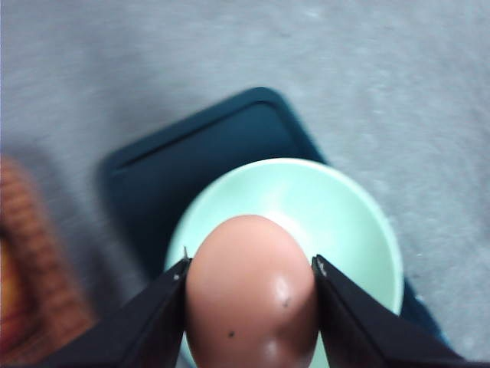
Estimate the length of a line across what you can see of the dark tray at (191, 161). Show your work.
Actual size ≈ 16.6 cm
Edges: (119, 225), (291, 110)
Size in the image = √((291 − 119)² + (225 − 110)²) = 207 px
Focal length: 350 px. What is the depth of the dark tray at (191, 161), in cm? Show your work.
Distance from the camera = focal length × actual size / size in the image = 350 × 16.6 / 207 = 28.1 cm
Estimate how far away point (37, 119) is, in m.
0.273
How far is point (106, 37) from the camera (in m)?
0.305
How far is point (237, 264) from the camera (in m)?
0.099
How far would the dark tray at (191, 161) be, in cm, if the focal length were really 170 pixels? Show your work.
Distance from the camera = focal length × actual size / size in the image = 170 × 16.6 / 207 = 13.6 cm
